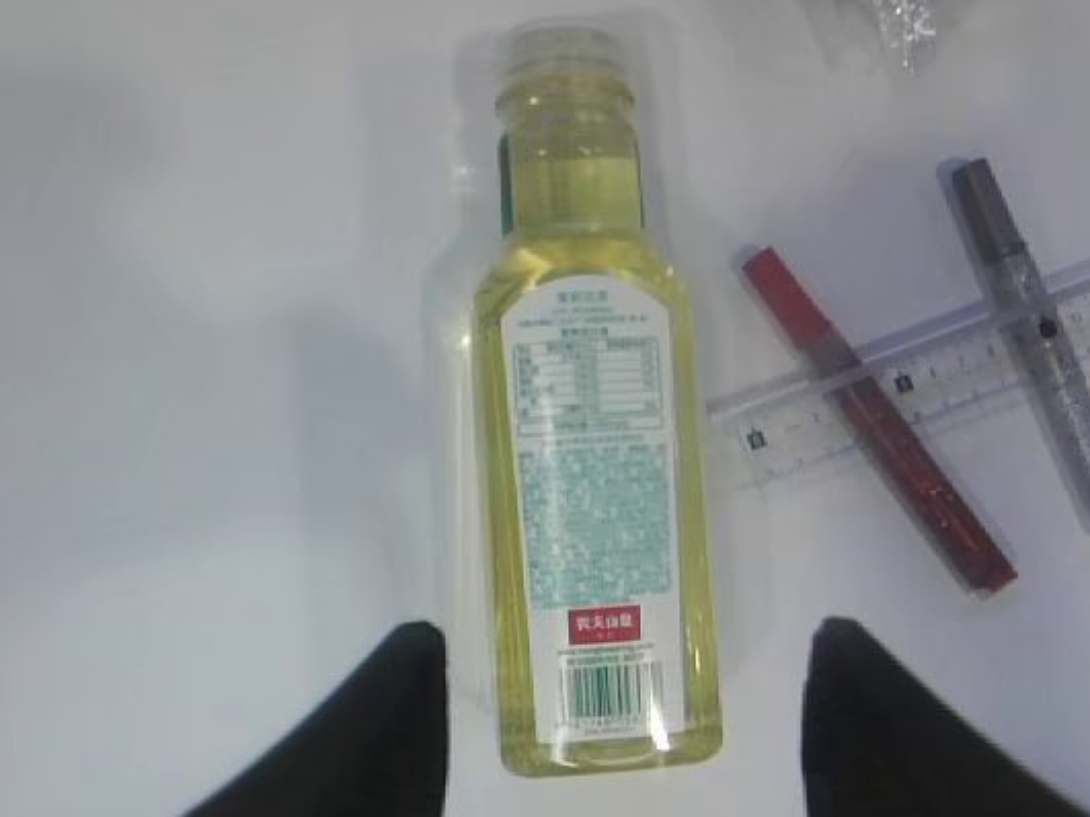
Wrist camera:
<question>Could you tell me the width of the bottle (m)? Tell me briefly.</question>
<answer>Best guess: 0.058 m.</answer>
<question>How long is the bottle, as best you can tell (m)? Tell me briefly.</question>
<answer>0.199 m.</answer>
